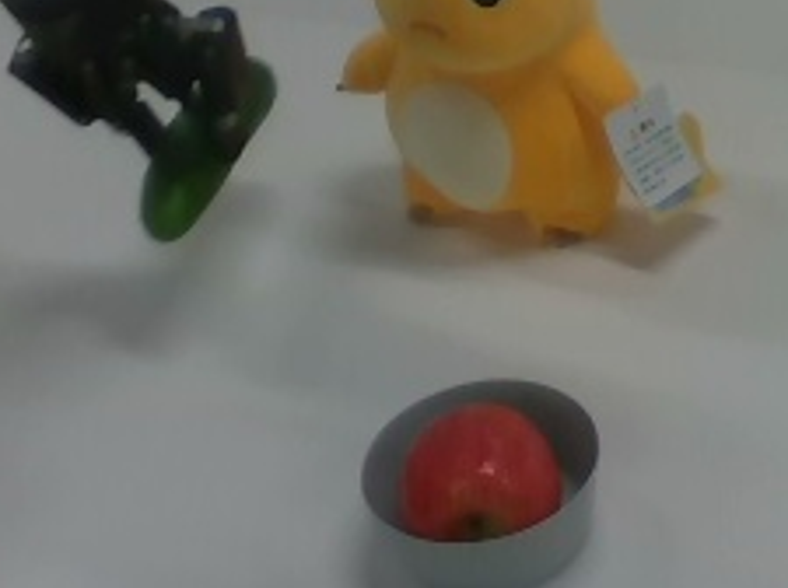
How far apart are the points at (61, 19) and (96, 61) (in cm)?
6.1
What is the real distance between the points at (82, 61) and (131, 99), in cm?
6.6
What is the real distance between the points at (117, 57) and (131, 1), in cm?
5.3
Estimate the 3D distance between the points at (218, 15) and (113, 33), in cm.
5.8
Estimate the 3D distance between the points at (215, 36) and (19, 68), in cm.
12.6
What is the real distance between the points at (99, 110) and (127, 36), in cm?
8.2
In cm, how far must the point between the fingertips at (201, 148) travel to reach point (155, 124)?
3.0
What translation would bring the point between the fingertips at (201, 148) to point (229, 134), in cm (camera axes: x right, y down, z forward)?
2.0, -0.8, -2.8
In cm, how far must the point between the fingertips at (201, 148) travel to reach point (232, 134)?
3.7
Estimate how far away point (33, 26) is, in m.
1.105
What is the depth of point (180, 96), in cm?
116.3
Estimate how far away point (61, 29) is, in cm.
110.2
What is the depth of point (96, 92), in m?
1.175
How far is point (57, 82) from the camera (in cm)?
119.0
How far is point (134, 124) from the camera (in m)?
1.210
